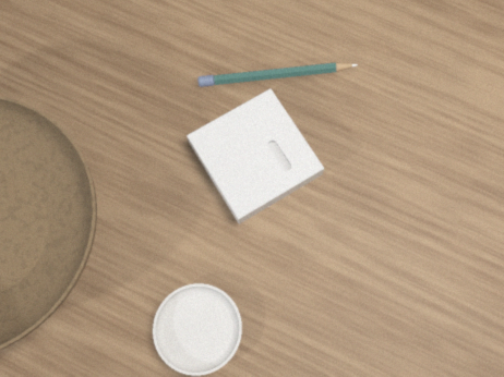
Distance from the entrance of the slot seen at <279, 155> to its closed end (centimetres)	0.4
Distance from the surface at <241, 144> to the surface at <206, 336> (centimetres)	11.9
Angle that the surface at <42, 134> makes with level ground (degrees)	47
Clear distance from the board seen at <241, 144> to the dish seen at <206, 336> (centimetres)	4.2
